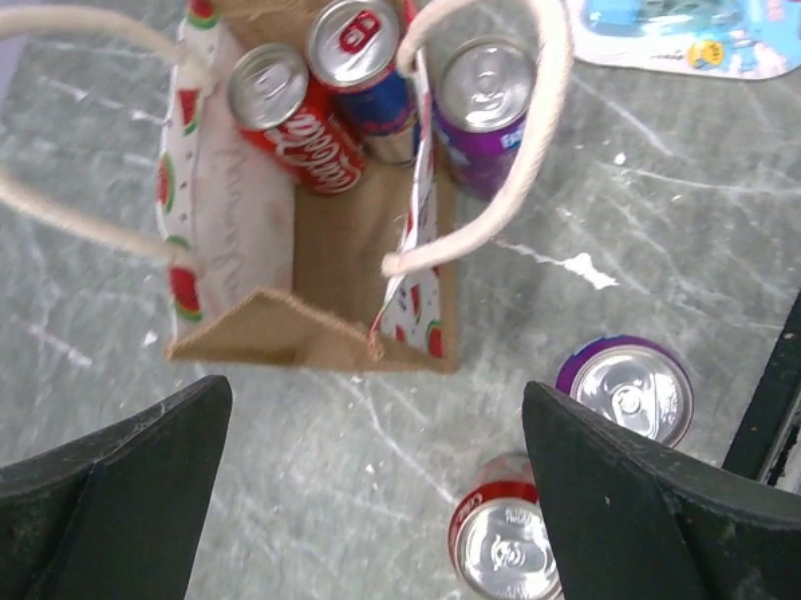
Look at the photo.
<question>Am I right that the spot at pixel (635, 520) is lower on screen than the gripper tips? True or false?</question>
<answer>True.</answer>
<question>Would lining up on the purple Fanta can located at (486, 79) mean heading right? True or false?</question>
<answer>True.</answer>
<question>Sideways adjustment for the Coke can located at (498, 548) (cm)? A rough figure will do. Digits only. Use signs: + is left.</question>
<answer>-6</answer>
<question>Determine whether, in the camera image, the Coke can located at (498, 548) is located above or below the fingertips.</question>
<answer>Below.</answer>
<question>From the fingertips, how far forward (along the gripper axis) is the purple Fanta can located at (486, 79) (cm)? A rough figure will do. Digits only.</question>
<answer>20</answer>
